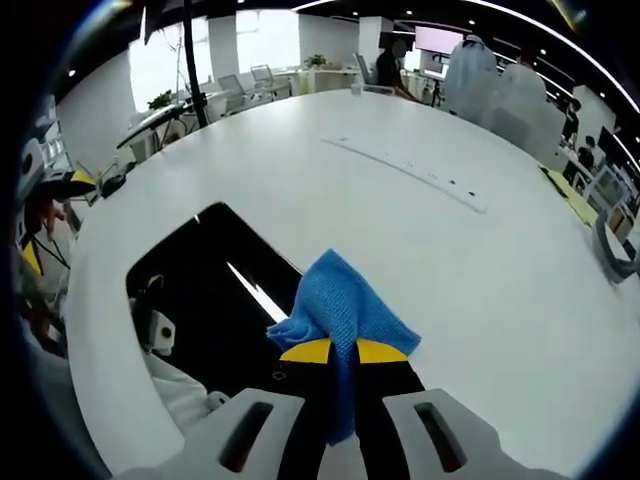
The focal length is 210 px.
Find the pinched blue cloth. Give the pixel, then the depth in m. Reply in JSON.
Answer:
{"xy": [345, 310], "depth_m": 0.114}

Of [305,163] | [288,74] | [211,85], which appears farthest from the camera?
[288,74]

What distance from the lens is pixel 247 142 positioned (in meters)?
0.364

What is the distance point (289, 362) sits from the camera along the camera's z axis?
8.1 centimetres

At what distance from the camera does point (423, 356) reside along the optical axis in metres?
0.123

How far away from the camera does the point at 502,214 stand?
0.730 feet

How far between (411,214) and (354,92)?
76.4cm

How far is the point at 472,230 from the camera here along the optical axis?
20.1 centimetres

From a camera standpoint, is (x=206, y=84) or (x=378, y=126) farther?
(x=206, y=84)

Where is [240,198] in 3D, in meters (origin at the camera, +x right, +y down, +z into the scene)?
(-0.113, -0.056, 0.239)

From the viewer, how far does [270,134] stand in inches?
15.12

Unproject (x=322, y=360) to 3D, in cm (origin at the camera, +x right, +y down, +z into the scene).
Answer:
(-0.4, 5.1, 8.3)

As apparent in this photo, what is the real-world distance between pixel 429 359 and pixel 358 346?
67 mm

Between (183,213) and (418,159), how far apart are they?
0.359 meters

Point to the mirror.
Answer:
(215, 290)

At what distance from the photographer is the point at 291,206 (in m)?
0.225

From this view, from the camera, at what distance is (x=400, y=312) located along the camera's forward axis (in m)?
0.146

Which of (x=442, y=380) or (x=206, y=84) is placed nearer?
(x=442, y=380)

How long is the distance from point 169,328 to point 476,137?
0.733m
